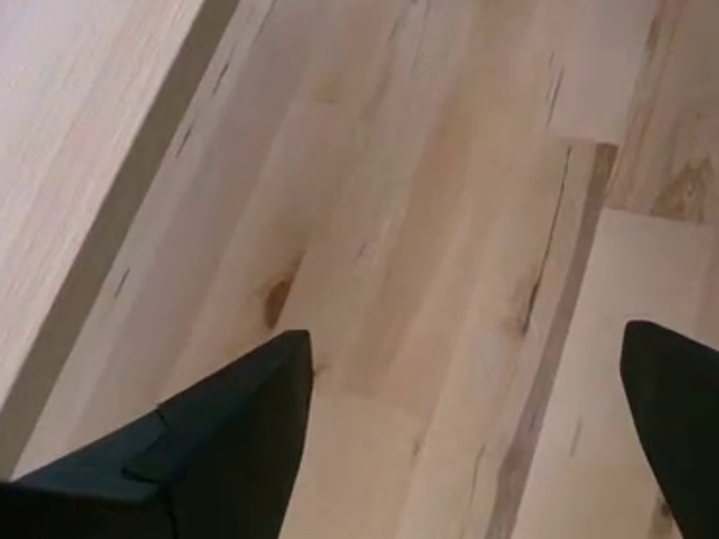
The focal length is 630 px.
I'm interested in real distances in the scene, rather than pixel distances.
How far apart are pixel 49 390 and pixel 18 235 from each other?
0.137 ft

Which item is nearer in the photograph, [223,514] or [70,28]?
[223,514]

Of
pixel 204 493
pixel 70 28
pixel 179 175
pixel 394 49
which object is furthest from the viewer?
pixel 179 175

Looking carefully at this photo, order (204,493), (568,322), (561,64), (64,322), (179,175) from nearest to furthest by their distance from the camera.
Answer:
(204,493) < (64,322) < (568,322) < (561,64) < (179,175)

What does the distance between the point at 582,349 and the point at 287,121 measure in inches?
7.76

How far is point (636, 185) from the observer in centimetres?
26.1

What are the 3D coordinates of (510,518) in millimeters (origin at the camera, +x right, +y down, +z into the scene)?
(58, 95, 238)

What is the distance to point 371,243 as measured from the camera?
300 millimetres

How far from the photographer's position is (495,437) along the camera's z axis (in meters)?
0.25

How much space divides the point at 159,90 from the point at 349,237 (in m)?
0.15

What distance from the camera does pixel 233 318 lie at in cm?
31.5

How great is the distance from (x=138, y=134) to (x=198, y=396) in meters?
0.11

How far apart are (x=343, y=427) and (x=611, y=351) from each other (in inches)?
4.60

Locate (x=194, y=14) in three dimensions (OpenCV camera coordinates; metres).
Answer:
(-0.046, -0.071, 0.177)

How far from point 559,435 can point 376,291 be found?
0.10 metres

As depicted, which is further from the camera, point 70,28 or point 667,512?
point 667,512

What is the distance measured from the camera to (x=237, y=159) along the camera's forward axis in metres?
0.35

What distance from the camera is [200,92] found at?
14.84 inches

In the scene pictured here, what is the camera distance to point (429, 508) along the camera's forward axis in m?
0.25

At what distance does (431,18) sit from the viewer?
1.090ft

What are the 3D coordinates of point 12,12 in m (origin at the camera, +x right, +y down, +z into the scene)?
(-0.112, -0.084, 0.210)

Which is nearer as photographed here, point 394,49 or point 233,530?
point 233,530

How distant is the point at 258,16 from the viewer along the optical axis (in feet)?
1.25
